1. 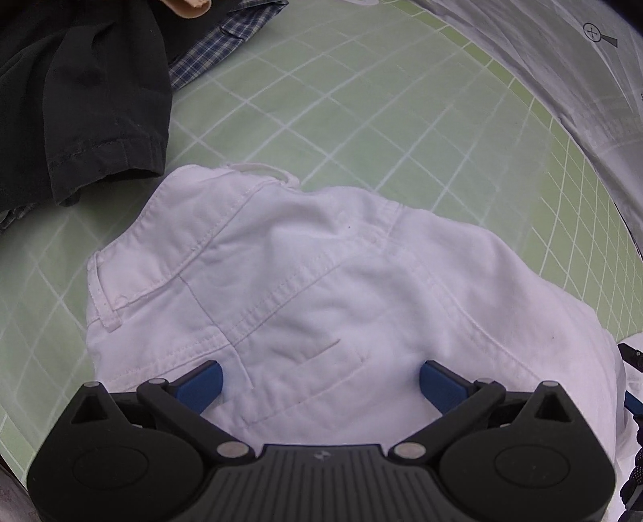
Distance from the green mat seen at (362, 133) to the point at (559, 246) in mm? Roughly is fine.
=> Approximately 224 millimeters.
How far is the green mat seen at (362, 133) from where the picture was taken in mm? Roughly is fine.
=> Approximately 198 millimeters.
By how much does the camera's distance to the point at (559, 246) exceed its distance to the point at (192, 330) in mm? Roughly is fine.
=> Approximately 88 millimeters.
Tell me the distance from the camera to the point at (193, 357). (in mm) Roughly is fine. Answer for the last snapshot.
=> Approximately 138 millimeters.
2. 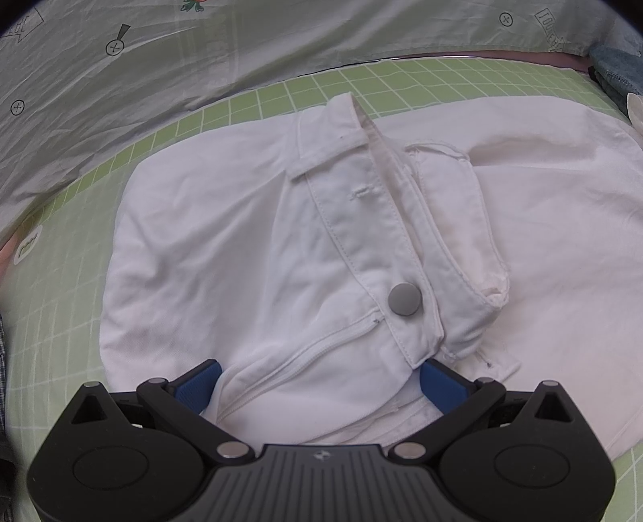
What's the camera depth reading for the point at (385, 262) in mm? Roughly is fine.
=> Approximately 137 millimeters.
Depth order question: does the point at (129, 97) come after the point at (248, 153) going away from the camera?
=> Yep.
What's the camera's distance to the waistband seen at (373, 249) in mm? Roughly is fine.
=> Approximately 139 millimeters.
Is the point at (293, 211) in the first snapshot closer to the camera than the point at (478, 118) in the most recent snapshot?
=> Yep.
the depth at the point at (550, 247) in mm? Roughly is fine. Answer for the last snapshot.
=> Approximately 151 millimeters.
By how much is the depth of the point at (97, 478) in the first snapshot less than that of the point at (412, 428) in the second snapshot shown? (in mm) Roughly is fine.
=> 82 millimeters.
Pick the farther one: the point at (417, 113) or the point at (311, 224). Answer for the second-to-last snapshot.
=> The point at (417, 113).
